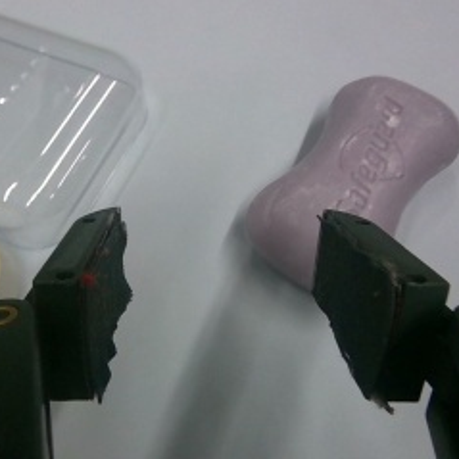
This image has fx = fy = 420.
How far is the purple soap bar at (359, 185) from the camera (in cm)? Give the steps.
Real span ≈ 3.8 cm
Edges: (313, 148), (398, 217)
Apparent span = √((398 - 313)² + (217 - 148)²) = 109 px
Depth = focal length × real span / apparent span = 420 × 3.8 / 109 = 14.6 cm
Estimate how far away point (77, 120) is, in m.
0.197
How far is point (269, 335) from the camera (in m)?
0.153
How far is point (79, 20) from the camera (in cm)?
22.5
